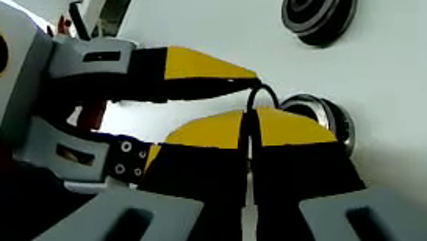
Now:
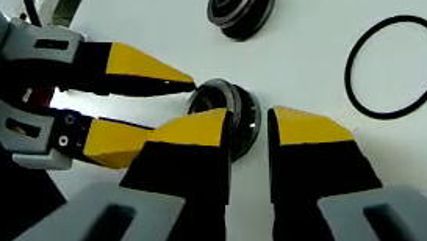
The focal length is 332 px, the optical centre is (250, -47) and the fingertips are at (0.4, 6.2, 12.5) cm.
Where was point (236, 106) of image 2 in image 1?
[330, 123]
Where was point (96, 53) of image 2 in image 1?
[151, 60]
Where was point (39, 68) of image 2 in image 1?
[90, 83]
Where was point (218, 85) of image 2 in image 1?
[307, 102]
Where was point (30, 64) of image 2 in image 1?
[79, 80]
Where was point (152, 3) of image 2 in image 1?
[210, 7]
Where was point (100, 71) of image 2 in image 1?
[158, 77]
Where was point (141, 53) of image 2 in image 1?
[200, 54]
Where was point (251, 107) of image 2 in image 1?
[343, 121]
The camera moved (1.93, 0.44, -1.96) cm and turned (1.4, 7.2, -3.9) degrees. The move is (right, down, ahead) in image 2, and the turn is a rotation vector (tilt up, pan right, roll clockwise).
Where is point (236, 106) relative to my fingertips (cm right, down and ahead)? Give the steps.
In image 1: (330, 123)
Lens distortion: too large to triangulate
Depth ~ 14.3 cm
Right of the camera ~ -0.6 cm
Down from the camera ~ 7.1 cm
From the fingertips = (right, down, depth) - fingertips = (-0.6, 7.1, 14.3) - (0.4, 6.2, 12.5) = (-1.0, 0.9, 1.8) cm
Would the fingertips close on that exact spot? no
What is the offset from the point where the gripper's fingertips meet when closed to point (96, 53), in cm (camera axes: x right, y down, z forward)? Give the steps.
In image 1: (151, 60)
Lens distortion: too large to triangulate
Depth ~ 15.8 cm
Right of the camera ~ -8.2 cm
Down from the camera ~ 5.3 cm
From the fingertips = (right, down, depth) - fingertips = (-8.2, 5.3, 15.8) - (0.4, 6.2, 12.5) = (-8.6, -0.9, 3.3) cm
Would the fingertips close on that exact spot? no
